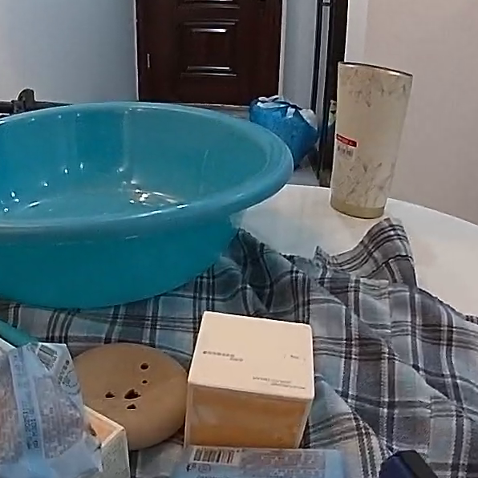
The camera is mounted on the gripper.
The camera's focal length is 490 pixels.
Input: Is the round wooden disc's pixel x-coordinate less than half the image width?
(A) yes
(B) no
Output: (A) yes
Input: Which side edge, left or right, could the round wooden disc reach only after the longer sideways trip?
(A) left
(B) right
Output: (B) right
